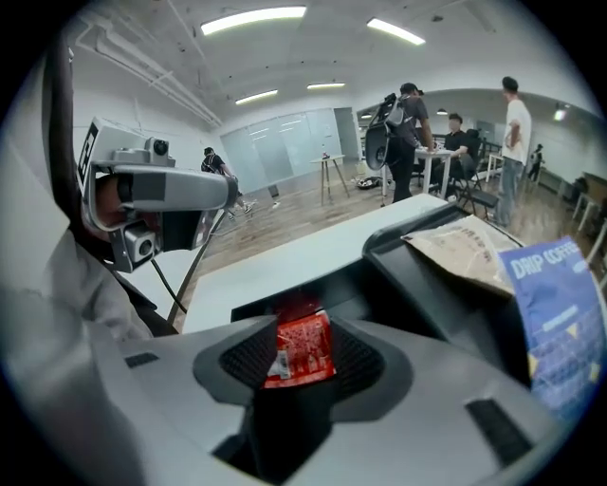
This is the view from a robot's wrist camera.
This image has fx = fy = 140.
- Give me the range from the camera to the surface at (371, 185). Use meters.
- About 2.459 meters.
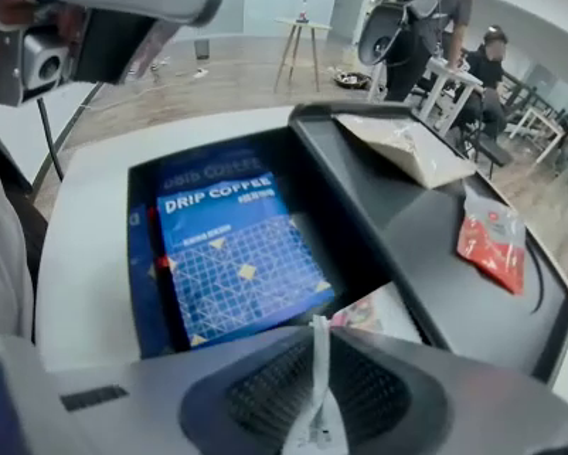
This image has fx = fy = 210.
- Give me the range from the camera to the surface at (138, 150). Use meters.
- About 0.242 meters.
